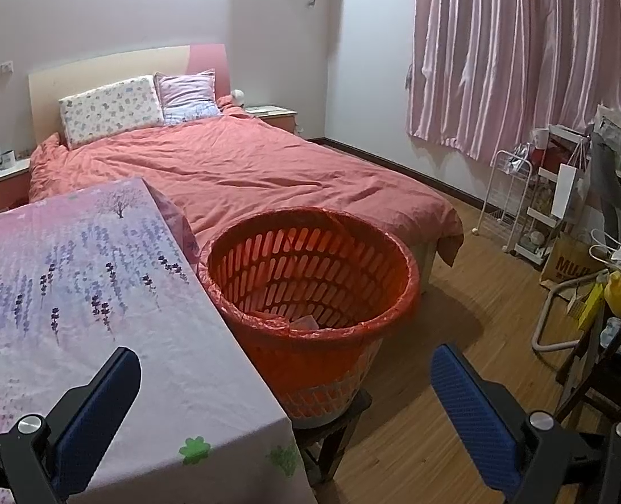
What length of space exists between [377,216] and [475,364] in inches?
26.15

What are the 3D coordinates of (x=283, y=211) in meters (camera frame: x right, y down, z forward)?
(-0.040, -0.061, 0.522)

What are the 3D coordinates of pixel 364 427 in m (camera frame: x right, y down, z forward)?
(0.166, 0.517, 0.938)

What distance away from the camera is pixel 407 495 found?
744 mm

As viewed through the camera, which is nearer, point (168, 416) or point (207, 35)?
point (168, 416)

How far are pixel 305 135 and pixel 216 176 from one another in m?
2.04

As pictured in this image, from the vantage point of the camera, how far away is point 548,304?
1.38 meters

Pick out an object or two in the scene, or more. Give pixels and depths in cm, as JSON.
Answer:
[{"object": "red basket", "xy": [311, 278], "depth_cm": 57.6}]

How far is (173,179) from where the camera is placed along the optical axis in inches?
50.44

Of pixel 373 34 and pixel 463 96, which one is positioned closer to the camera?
pixel 463 96

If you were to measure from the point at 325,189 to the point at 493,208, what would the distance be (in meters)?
1.54

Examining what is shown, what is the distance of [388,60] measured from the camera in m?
2.49

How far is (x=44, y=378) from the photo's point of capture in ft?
0.73

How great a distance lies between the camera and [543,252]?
1.66 meters

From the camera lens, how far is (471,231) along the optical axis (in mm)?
2012

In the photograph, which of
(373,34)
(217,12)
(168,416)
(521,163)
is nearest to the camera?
(168,416)

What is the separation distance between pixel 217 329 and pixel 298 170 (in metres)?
1.14

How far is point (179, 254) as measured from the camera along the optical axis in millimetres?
396
